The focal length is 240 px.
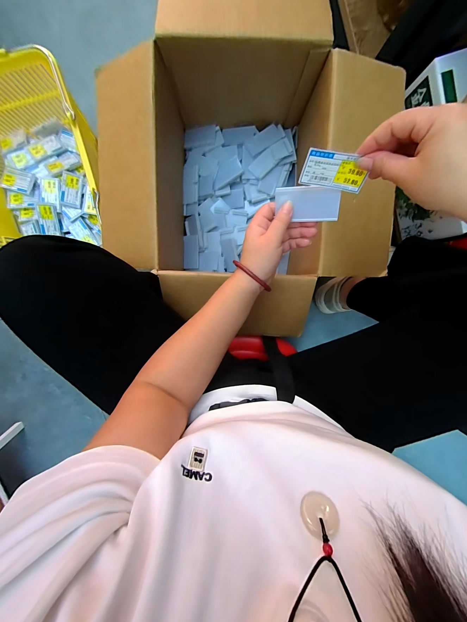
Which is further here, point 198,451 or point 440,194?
point 440,194

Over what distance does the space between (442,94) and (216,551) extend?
2.122 ft

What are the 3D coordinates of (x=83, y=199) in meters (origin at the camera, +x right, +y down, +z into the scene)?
(-0.375, -0.279, 0.603)

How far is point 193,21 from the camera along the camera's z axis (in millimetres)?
370

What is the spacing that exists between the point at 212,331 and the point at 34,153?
2.189 feet

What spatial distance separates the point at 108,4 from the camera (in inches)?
24.96

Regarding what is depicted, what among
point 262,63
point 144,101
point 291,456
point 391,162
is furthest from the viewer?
point 262,63

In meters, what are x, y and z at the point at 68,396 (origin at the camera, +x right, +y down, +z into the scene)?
(-0.506, 0.263, 0.741)

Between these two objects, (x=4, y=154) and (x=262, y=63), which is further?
(x=4, y=154)

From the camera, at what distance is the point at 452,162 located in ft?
0.64

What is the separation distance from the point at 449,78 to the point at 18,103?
91.4 centimetres

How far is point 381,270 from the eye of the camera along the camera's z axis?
0.44m

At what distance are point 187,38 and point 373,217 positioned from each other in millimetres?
410

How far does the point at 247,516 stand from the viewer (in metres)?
0.16

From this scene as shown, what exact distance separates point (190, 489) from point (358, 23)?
867 millimetres

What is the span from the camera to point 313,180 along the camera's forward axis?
0.941 feet

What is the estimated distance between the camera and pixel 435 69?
0.39 metres

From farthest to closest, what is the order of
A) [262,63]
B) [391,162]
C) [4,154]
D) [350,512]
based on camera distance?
[4,154] > [262,63] > [391,162] > [350,512]

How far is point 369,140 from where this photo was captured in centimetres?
24.3

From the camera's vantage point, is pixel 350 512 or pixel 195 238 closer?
pixel 350 512

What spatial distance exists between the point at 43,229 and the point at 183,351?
1.855 ft

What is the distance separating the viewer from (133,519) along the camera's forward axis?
0.13m

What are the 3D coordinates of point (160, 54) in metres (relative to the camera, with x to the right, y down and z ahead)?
(-0.117, -0.413, 0.389)
